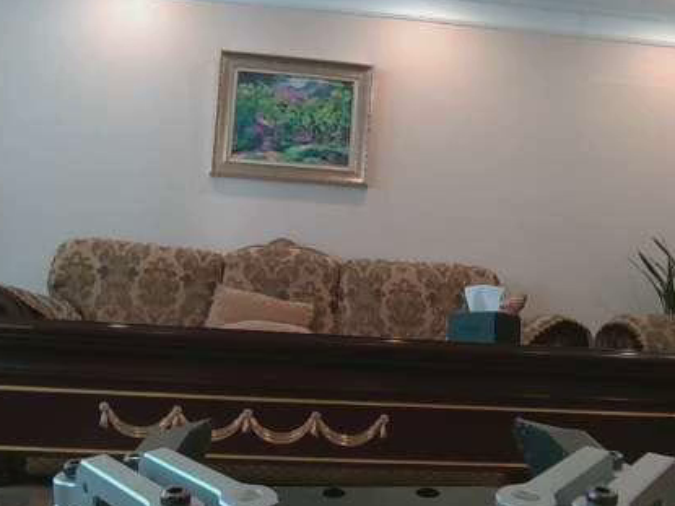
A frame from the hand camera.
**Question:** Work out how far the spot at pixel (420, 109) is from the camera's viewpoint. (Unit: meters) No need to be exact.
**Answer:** 3.47

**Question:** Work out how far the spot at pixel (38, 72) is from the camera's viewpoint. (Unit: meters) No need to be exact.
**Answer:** 3.28

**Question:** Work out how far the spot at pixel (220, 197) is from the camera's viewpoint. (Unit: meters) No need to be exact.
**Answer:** 3.28

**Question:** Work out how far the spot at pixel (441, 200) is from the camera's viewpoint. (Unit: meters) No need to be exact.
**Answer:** 3.39

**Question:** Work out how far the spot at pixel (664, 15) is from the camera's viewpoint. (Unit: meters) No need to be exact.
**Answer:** 3.72

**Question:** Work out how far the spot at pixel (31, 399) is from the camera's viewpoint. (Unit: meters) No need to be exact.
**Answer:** 0.97

